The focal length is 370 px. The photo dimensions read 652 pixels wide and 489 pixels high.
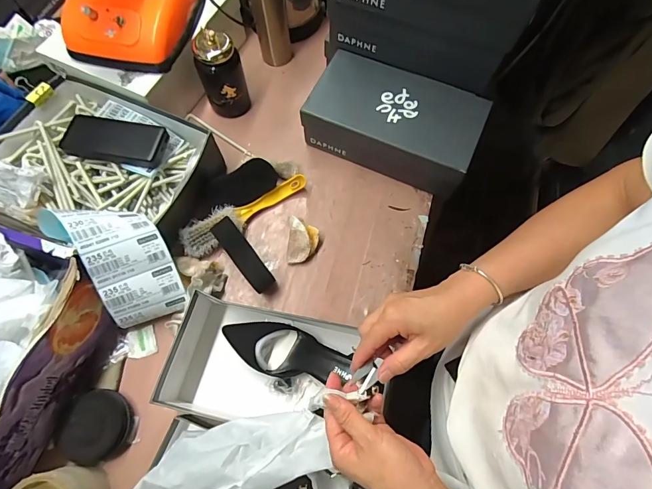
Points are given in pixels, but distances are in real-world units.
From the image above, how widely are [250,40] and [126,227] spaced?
490 millimetres

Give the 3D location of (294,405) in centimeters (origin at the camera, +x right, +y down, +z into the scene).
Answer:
(-4.5, 24.0, 55.7)

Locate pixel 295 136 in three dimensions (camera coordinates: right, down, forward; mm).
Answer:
(-59, -218, 756)

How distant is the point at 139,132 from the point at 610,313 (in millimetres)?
674

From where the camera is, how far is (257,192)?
0.68m

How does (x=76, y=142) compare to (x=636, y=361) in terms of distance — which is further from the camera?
(x=76, y=142)

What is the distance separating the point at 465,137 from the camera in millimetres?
594

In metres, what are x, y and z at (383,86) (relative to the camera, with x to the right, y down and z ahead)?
(0.103, -0.277, 0.650)

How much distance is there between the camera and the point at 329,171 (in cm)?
70.4

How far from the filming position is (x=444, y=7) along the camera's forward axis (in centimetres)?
52.5

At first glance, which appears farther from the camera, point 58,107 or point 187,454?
point 58,107

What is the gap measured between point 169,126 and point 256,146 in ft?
0.50

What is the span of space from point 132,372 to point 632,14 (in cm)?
102.0

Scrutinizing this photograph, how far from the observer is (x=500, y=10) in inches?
19.57

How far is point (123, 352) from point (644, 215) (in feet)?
2.15

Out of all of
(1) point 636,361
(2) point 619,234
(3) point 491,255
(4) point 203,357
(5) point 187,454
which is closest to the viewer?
(1) point 636,361

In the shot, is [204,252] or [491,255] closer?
[491,255]

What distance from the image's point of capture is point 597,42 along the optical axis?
66.8cm

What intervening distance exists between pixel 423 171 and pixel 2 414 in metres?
0.65

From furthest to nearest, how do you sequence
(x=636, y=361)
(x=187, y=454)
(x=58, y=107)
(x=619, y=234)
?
(x=58, y=107)
(x=187, y=454)
(x=619, y=234)
(x=636, y=361)

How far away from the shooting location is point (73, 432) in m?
0.51

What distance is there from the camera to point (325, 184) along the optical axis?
69.3cm

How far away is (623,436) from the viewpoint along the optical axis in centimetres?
19.4
